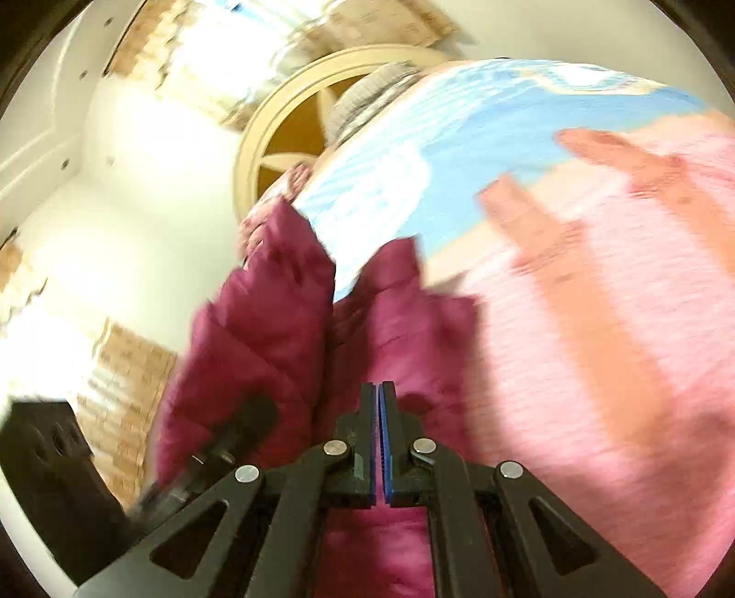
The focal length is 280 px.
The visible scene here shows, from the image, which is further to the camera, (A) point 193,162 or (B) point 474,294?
(A) point 193,162

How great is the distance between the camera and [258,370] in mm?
149

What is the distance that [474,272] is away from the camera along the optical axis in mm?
210

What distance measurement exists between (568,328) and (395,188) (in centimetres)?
35.7

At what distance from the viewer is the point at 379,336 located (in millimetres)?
184

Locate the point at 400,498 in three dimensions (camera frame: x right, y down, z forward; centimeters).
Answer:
(0.8, 4.7, 6.0)

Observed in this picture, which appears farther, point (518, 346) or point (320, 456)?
point (518, 346)

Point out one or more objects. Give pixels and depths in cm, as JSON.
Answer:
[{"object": "jacket", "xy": [404, 313], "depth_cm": 18.3}]

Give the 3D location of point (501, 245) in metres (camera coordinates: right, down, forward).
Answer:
(0.103, -0.055, 0.200)

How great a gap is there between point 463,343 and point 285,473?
14.6 centimetres

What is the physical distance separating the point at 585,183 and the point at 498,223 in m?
0.088

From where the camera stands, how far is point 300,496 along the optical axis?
0.170ft

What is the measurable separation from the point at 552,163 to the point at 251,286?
0.271 meters

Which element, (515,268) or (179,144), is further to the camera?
(179,144)

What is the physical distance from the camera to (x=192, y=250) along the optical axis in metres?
2.044

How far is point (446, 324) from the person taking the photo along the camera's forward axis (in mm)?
183

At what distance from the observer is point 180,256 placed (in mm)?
1927

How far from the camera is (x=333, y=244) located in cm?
48.6
